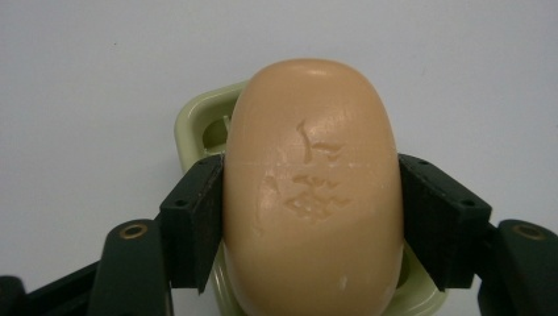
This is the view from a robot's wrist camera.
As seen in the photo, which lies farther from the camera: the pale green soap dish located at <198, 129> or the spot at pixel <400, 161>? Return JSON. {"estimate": "pale green soap dish located at <198, 129>"}
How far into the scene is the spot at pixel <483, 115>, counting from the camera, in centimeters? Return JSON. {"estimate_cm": 17.0}
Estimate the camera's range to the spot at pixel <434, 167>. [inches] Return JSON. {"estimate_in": 3.4}
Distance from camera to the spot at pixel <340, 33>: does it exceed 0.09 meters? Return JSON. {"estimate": true}
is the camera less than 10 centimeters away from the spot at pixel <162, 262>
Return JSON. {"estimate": true}
